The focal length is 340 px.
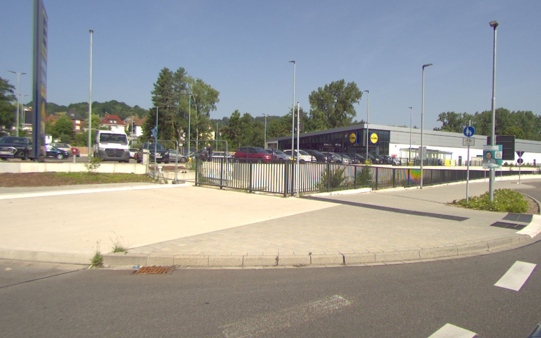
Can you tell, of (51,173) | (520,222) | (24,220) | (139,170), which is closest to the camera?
(24,220)

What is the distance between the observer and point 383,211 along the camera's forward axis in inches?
361

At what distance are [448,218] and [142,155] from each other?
50.6 feet

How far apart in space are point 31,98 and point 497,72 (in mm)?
20625

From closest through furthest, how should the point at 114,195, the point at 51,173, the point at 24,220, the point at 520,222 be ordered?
1. the point at 24,220
2. the point at 520,222
3. the point at 114,195
4. the point at 51,173

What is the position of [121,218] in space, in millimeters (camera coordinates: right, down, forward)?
(-3292, 1057, 7538)

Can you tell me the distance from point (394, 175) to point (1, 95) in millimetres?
93494

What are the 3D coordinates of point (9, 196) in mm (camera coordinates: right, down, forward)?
(-8059, 810, 10616)

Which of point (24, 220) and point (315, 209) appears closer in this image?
point (24, 220)

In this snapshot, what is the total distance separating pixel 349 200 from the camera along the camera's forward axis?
38.0 feet

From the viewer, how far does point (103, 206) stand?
30.2ft

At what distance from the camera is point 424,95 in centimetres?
2187

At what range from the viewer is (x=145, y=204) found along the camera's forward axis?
9.48m

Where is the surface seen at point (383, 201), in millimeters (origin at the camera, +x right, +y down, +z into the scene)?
(4103, 1114, 12049)

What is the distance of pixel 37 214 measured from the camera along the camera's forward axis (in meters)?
7.97

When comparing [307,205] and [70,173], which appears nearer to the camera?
[307,205]

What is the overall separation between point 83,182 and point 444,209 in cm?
1458

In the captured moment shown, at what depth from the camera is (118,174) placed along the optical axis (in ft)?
57.4

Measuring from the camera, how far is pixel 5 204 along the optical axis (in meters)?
9.16

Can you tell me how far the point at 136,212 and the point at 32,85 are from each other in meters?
13.1

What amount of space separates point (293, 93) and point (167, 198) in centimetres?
1789

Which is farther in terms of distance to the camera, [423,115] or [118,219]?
[423,115]

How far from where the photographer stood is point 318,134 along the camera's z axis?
70.1 m
